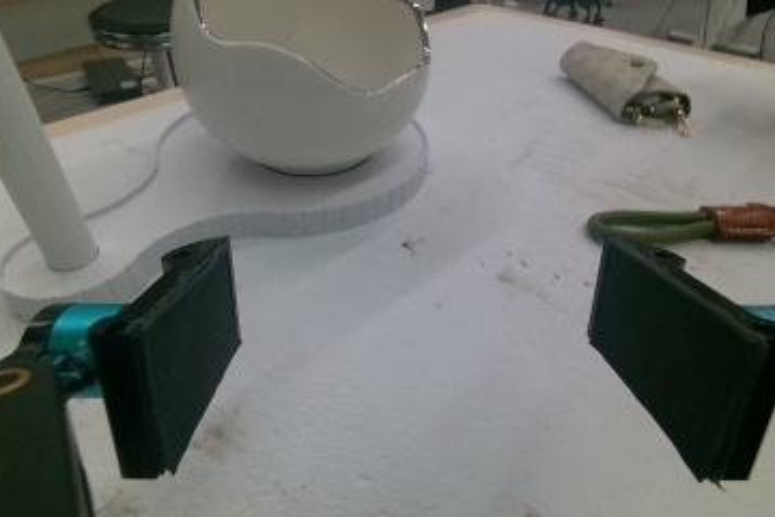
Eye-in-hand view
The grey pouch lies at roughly 37 cm from the camera.
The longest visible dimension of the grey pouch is 11 cm.
